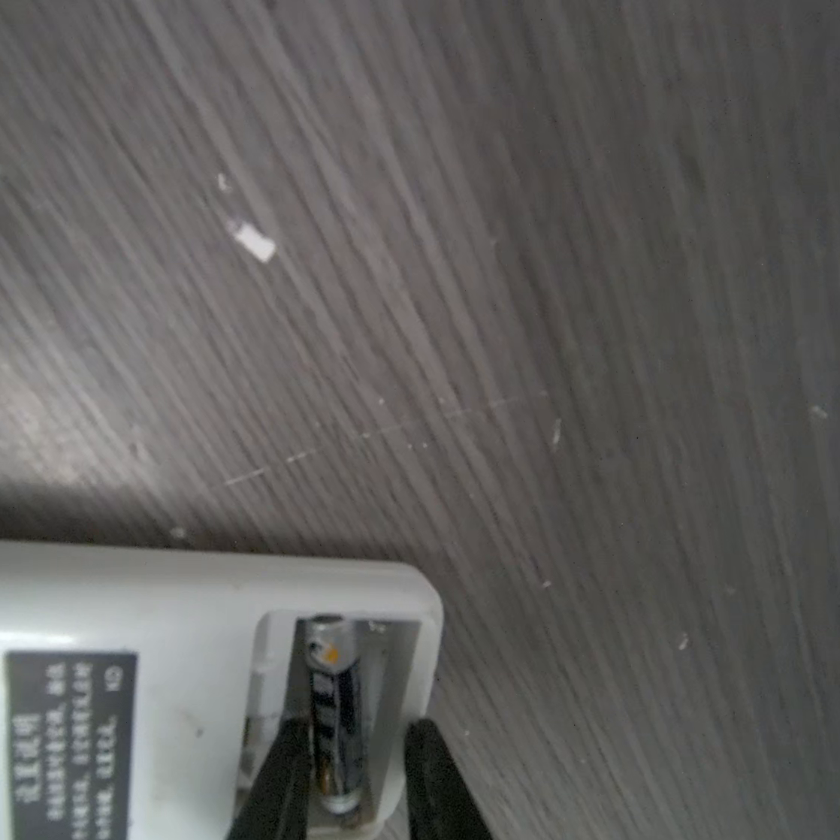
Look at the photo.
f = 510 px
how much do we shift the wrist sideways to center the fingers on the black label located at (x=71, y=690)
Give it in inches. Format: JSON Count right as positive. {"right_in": -1.7}
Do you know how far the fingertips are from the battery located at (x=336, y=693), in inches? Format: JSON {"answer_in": 0.5}
